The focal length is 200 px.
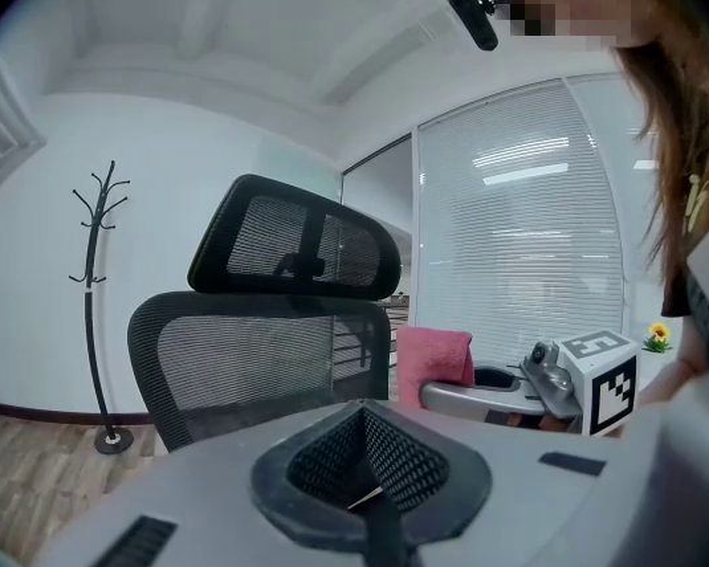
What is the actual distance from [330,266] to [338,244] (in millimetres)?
44

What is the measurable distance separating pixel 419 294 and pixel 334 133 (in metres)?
2.10

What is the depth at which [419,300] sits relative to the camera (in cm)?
123.0

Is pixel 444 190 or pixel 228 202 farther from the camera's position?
pixel 444 190

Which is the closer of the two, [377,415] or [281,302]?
[377,415]

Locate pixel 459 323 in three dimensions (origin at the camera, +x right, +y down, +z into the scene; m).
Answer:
(0.582, 0.219, 1.020)

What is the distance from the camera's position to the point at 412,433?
6.6cm

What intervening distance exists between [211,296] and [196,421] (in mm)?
190

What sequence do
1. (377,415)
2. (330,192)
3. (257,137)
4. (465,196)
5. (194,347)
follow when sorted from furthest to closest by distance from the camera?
(330,192) > (257,137) > (465,196) > (194,347) > (377,415)

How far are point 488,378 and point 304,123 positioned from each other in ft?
8.14

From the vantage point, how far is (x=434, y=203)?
1.21 metres

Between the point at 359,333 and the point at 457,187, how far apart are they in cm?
113.3

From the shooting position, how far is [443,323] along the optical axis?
1093 millimetres

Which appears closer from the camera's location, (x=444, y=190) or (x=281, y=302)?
(x=281, y=302)

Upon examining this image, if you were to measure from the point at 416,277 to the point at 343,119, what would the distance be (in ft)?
7.22

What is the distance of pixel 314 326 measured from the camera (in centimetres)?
39.5

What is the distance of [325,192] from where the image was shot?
6.226 feet

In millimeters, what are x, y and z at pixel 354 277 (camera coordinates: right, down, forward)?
(0, -12, 391)

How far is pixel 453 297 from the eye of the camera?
1.06 metres

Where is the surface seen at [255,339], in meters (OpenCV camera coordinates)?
(-0.167, 0.093, 0.307)

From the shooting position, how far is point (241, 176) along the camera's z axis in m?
0.21

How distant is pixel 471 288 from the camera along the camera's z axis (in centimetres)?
99.5

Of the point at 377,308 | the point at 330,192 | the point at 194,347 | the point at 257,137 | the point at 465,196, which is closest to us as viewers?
the point at 194,347
